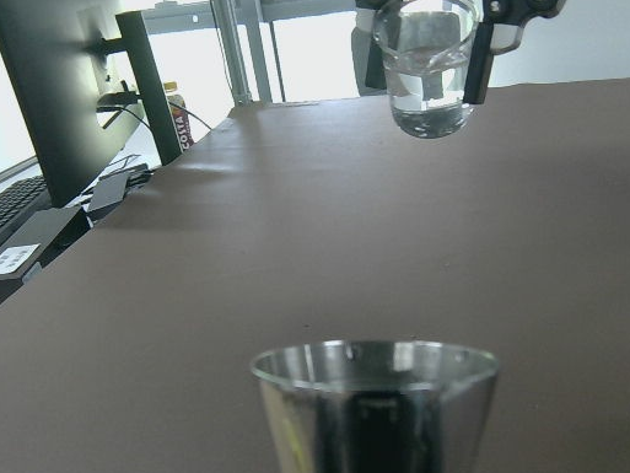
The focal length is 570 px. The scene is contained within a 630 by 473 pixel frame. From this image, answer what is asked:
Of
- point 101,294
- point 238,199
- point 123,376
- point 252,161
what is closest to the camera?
point 123,376

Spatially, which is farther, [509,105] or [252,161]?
[509,105]

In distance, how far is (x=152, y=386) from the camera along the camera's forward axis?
45.6 cm

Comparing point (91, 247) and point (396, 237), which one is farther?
point (91, 247)

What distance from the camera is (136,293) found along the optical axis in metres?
0.591

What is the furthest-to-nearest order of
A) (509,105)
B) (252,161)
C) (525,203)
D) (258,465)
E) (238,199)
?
(509,105)
(252,161)
(238,199)
(525,203)
(258,465)

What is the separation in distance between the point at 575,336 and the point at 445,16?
10.93 inches

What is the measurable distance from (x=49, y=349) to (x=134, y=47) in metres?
0.564

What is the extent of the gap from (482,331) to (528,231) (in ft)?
0.598

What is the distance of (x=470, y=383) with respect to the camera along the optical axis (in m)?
0.144

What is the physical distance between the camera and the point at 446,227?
63.2 cm

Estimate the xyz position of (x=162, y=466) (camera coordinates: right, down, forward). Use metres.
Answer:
(-0.102, 0.155, 0.380)

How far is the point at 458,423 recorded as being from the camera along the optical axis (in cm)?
9.3

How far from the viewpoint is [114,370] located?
48.0 cm

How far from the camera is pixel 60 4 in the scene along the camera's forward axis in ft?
2.672

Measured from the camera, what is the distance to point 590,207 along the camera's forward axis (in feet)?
2.060

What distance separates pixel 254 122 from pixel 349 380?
104.4 centimetres

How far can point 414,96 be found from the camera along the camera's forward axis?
0.308 m

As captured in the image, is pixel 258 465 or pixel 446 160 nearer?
pixel 258 465

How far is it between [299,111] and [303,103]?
0.208 ft

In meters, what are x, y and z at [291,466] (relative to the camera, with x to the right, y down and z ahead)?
(-0.004, 0.038, 0.093)

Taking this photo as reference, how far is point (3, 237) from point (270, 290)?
64.0 cm

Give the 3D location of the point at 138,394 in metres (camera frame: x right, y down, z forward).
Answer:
(-0.140, 0.125, 0.449)
